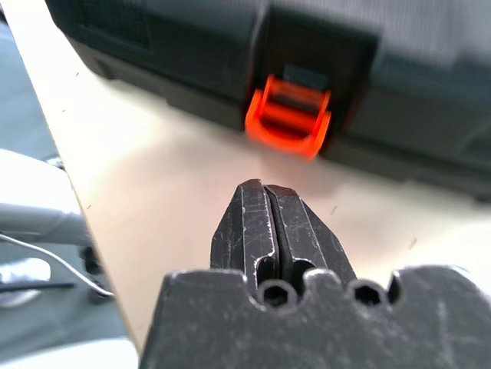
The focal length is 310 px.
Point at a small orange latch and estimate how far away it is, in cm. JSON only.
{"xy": [288, 117], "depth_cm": 11.1}
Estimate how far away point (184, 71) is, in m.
0.12
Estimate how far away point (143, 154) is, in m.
0.14
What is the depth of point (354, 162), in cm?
12.7
